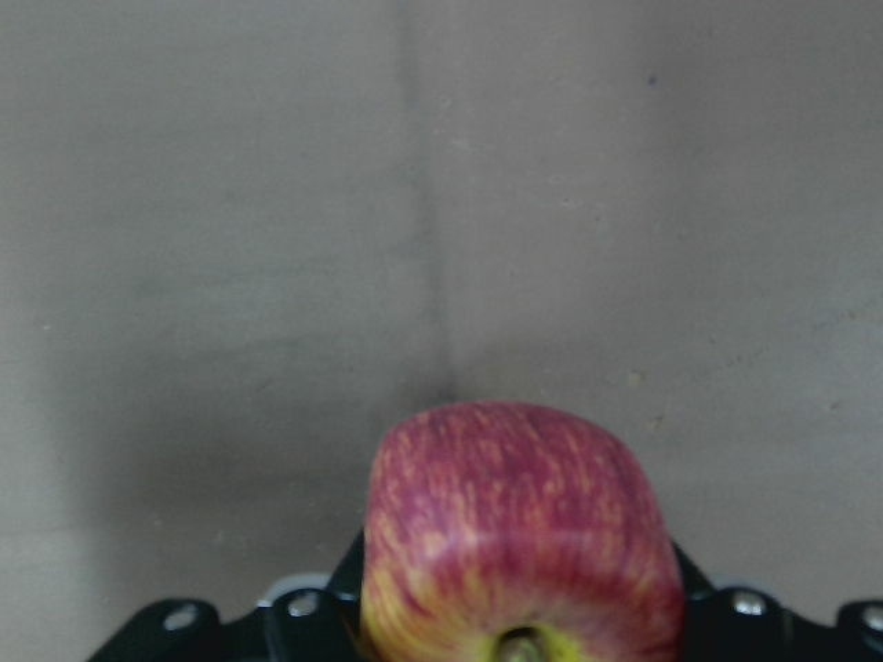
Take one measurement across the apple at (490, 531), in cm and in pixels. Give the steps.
True size: about 5.4 cm
Endpoints: (364, 531), (665, 531)
Apparent size = 665 - 364 = 301 px
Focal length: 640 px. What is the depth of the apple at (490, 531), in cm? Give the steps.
Distance from the camera = focal length * true size / apparent size = 640 * 5.4 / 301 = 11.5 cm
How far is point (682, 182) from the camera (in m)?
0.177
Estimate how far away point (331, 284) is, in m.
0.180
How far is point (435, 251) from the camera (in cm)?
17.9
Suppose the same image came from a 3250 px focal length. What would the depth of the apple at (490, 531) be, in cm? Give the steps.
Distance from the camera = focal length * true size / apparent size = 3250 * 5.4 / 301 = 58.3 cm
